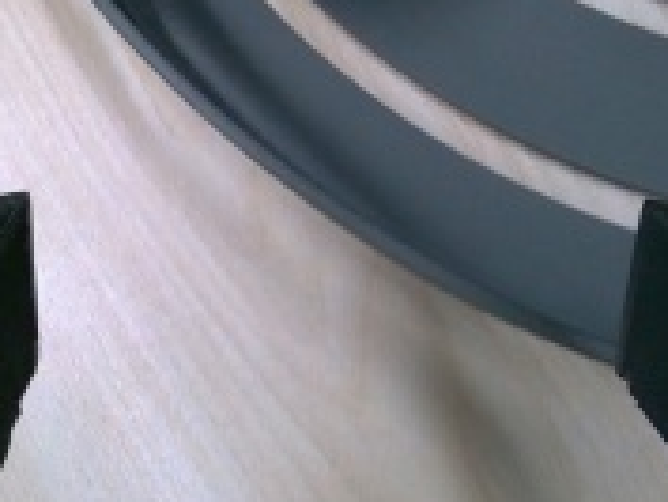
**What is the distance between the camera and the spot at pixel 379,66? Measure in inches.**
Looks like 7.1 inches.

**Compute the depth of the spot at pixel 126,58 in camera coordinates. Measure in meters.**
Maybe 0.184 meters.

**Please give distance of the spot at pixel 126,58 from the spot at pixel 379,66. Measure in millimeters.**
I'd say 58 millimeters.

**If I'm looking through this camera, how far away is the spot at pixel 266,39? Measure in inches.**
Maybe 7.1 inches.

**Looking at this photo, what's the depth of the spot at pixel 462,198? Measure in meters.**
Roughly 0.176 meters.

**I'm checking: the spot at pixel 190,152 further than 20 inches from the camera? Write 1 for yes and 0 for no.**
0

